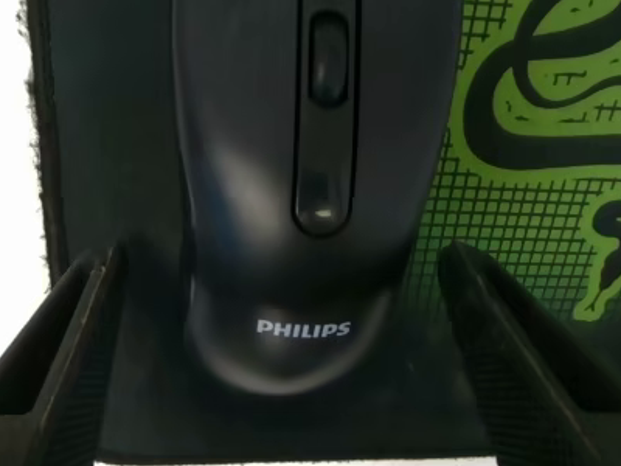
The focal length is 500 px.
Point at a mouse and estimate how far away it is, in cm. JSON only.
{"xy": [305, 170], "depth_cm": 9.2}
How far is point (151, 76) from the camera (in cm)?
11.8
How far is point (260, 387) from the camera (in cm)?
11.7
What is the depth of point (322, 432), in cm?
16.3
